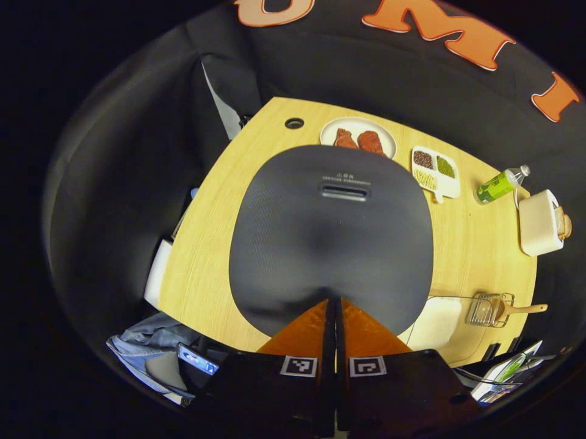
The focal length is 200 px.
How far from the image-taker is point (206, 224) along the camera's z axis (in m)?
0.383

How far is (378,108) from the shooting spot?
508 mm

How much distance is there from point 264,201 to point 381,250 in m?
0.124

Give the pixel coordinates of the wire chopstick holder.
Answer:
(489, 308)

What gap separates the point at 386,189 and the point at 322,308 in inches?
5.68

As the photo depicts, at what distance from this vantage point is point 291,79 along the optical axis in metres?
0.538

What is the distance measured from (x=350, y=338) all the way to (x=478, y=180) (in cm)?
65.4

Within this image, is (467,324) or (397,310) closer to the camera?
(397,310)

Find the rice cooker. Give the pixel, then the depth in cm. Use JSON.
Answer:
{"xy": [331, 235], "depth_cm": 17.3}

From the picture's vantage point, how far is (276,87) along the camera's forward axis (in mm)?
607

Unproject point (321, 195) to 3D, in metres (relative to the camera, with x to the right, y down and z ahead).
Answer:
(0.028, -0.027, 0.186)

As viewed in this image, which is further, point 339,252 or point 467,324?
point 467,324

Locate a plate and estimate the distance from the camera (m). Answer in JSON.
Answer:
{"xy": [356, 129], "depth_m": 0.451}

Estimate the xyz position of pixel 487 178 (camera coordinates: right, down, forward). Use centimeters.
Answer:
(62.8, -16.5, 39.0)

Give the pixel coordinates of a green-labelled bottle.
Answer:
[500, 185]

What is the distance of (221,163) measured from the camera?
44.9cm

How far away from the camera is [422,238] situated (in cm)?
16.4

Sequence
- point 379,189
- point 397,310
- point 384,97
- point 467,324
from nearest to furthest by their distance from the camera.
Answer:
point 397,310 → point 379,189 → point 467,324 → point 384,97

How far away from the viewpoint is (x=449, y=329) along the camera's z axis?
25.1cm

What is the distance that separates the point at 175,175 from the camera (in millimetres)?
812

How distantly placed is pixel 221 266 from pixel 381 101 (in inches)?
26.75
